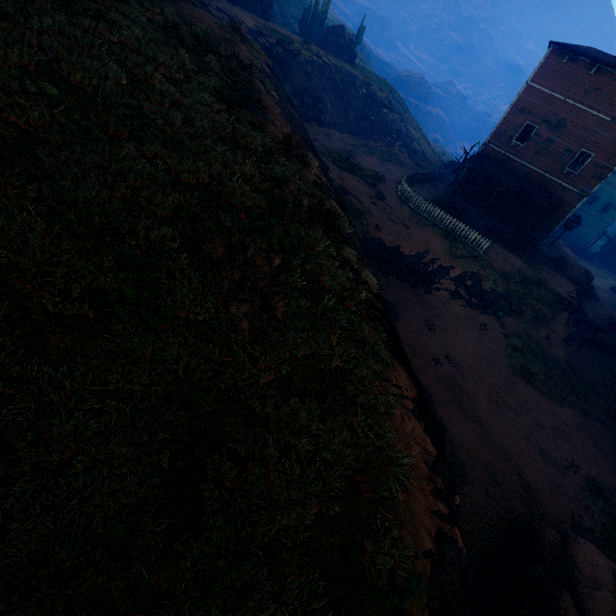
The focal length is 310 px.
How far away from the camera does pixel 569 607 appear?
21.0 ft

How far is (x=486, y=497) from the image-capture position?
9781 millimetres

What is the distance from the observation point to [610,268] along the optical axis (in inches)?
1833

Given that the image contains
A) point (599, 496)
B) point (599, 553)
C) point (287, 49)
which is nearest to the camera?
point (599, 553)

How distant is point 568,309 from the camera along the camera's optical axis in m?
21.3

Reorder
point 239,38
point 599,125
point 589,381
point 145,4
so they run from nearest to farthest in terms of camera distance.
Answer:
1. point 145,4
2. point 239,38
3. point 589,381
4. point 599,125

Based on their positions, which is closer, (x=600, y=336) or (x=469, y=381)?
(x=469, y=381)

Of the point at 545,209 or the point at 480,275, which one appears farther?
the point at 545,209

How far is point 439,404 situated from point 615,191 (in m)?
49.0

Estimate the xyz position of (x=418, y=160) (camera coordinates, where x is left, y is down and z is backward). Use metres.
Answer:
(-13.69, -18.35, -38.25)

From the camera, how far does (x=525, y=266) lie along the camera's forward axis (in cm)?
2216

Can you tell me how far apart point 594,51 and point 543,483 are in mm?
26167

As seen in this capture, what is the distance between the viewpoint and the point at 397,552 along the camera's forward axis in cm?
320

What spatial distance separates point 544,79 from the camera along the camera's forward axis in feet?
67.2

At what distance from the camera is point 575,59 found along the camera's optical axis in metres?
19.4

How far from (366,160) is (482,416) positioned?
2460cm

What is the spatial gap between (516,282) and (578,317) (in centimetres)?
577

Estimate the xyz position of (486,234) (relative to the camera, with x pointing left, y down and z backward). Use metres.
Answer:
(-13.85, -5.71, -23.89)

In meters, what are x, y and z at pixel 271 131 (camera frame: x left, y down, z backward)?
(1.09, -5.32, -9.27)

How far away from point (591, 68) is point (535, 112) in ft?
10.4

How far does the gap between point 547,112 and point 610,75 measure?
10.6ft

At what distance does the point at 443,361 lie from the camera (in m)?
14.1
